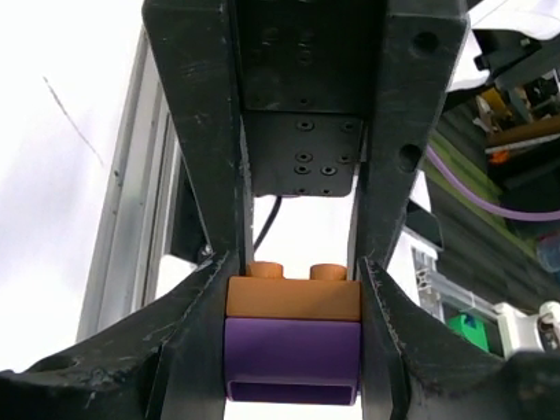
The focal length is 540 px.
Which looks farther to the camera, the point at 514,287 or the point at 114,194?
the point at 514,287

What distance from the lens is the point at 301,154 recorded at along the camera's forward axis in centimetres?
19.5

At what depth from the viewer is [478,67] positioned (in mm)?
476

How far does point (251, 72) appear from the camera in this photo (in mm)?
162

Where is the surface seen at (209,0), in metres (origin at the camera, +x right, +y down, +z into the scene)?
(-0.017, -0.052, 0.134)

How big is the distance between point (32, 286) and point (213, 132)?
1.172 feet

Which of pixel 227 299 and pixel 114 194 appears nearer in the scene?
pixel 227 299

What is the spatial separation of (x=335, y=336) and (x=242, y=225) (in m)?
0.053

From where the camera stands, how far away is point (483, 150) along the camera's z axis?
172.04 inches

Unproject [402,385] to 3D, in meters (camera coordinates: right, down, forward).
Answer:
(0.017, 0.024, 0.072)

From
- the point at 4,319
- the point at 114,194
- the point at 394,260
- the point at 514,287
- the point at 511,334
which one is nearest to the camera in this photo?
the point at 4,319

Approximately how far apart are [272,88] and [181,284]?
0.074 m

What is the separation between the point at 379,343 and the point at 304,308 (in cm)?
3.6

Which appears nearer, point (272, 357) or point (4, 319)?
point (272, 357)

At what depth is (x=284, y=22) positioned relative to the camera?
14.6 cm

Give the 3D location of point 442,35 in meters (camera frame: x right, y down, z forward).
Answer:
(0.041, -0.044, 0.133)

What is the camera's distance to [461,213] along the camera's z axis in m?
3.610

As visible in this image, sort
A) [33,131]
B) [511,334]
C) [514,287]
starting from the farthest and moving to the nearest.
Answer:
[514,287]
[511,334]
[33,131]

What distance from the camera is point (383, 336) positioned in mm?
90

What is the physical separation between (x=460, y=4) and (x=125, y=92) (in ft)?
1.726

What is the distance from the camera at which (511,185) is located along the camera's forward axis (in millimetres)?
4170

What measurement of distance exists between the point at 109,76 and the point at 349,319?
0.540 m

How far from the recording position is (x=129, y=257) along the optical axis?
53.6cm
